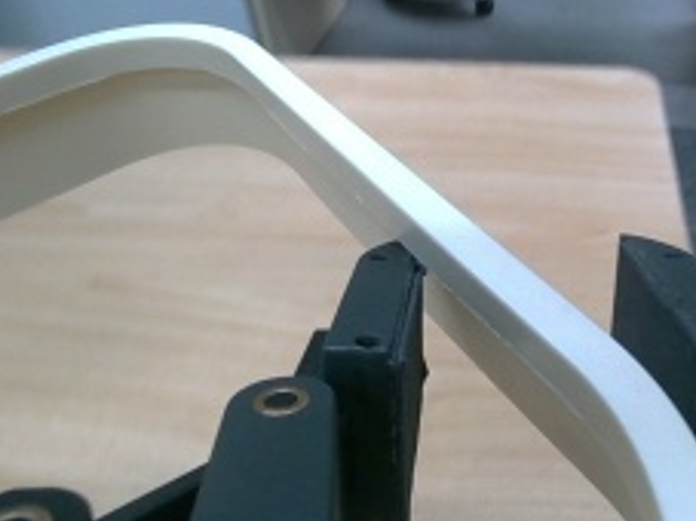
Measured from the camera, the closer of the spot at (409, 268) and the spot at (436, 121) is the spot at (409, 268).
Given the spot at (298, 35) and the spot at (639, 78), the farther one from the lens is the spot at (298, 35).
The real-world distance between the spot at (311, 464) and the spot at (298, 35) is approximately 1.85 m.
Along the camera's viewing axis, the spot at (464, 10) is 1.98 m out.
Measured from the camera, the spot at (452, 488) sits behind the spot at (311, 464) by 0.16 m.
